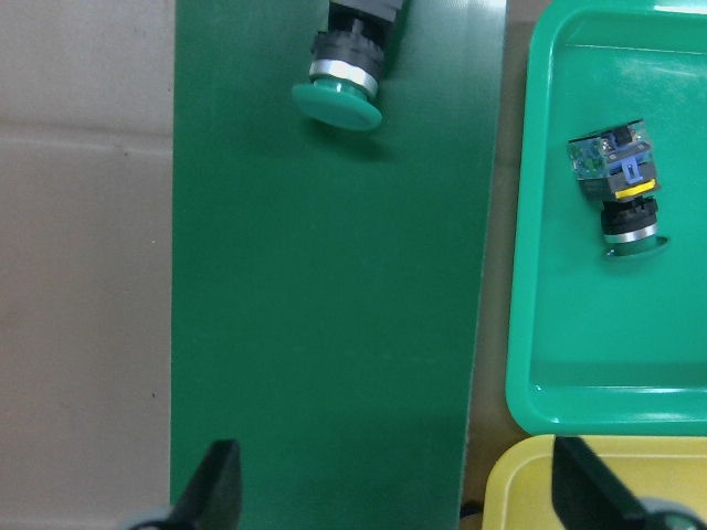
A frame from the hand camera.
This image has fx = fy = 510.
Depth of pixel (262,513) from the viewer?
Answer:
25.6 centimeters
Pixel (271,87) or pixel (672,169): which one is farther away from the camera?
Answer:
Pixel (672,169)
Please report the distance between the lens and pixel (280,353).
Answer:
24.5 centimeters
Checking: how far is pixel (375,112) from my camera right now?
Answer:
22.0 centimeters
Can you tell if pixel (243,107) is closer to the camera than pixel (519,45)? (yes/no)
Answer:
Yes
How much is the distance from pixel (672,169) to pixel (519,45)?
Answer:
12.4 centimeters
